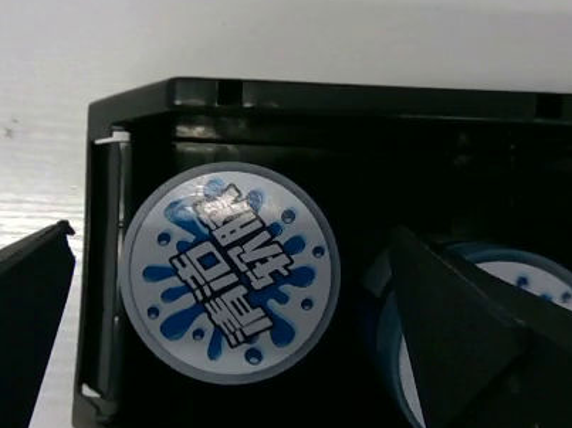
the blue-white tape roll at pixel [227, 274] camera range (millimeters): 159
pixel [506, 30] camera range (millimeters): 237
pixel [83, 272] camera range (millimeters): 193
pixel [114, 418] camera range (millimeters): 187
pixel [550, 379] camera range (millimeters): 74
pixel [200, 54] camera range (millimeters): 231
